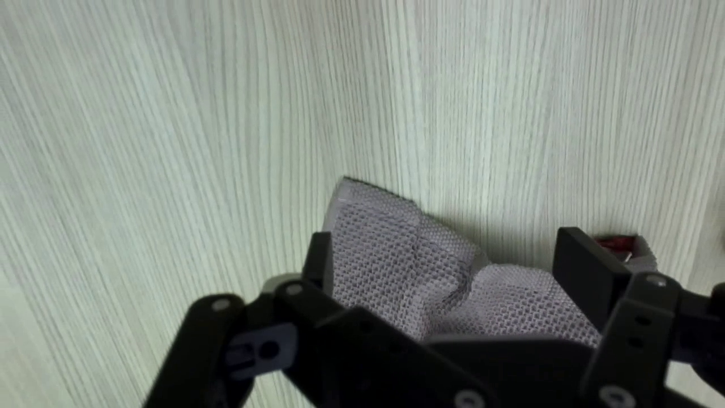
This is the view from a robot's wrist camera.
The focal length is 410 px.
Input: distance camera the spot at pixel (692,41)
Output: 274 mm
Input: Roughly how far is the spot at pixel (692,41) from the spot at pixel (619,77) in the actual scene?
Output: 50 mm
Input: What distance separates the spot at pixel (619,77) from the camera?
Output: 280 mm
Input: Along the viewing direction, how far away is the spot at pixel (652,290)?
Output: 108 mm
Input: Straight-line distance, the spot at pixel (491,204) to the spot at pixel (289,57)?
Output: 178 mm
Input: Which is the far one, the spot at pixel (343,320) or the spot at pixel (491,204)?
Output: the spot at pixel (491,204)
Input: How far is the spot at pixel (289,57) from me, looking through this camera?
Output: 260 mm
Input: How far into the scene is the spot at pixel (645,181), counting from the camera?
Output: 314 mm
